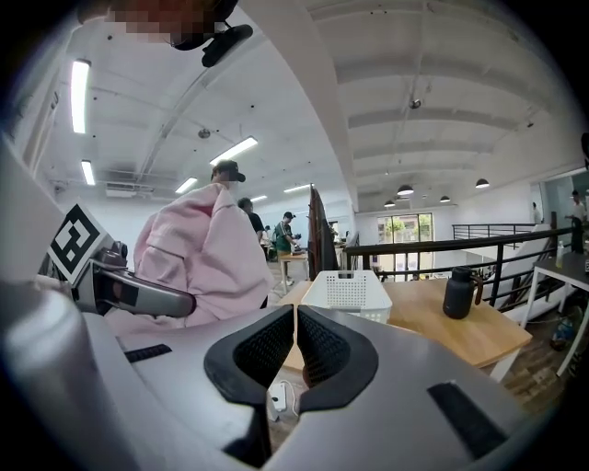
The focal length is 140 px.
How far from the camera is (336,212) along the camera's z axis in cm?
609.2

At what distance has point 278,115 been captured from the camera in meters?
2.300

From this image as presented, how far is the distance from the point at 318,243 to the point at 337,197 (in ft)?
14.757

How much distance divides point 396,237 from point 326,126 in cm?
662.3

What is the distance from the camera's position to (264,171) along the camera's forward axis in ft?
15.629

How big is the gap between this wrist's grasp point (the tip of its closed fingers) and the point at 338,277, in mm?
593

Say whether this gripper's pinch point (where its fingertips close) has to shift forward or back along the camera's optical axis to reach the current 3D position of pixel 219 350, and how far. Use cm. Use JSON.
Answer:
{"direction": "back", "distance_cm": 5.7}

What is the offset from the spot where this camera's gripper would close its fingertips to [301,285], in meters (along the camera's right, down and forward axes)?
(0.042, 0.369, 0.974)

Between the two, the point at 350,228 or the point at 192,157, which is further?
the point at 350,228

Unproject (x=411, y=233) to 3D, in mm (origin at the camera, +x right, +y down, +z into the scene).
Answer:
(5519, -19, 5552)

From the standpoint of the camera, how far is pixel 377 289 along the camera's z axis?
439mm

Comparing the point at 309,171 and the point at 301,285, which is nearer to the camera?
the point at 301,285

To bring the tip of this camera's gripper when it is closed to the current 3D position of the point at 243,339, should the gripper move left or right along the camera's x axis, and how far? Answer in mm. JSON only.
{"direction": "left", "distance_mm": 20}

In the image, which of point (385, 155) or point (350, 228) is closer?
point (385, 155)

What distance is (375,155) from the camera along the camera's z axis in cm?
374.7

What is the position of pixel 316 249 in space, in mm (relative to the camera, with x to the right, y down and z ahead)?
(205, 174, 1474)

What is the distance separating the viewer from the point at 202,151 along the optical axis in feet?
9.621

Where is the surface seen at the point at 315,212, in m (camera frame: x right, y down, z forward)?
(0.197, -0.225, 1.489)

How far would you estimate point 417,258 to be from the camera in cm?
536.1

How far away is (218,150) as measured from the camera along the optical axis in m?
3.070

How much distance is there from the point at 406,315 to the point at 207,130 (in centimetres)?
287.1

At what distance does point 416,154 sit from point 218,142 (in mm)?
5859

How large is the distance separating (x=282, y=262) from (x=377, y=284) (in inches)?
82.63

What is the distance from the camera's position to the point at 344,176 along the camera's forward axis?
2.363 m

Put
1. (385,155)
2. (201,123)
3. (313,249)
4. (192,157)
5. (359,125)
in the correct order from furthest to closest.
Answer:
(385,155) → (192,157) → (359,125) → (201,123) → (313,249)

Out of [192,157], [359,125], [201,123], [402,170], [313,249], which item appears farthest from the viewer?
[402,170]

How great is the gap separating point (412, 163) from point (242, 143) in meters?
5.517
